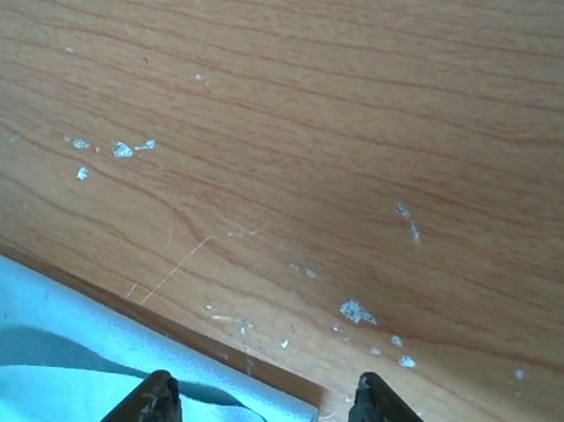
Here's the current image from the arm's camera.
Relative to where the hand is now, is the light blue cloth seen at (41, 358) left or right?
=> Left.
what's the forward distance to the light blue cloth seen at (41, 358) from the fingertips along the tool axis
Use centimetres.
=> 5.1 centimetres.
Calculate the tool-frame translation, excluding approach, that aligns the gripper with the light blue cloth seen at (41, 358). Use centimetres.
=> 7.3 centimetres left and 4.0 centimetres down.
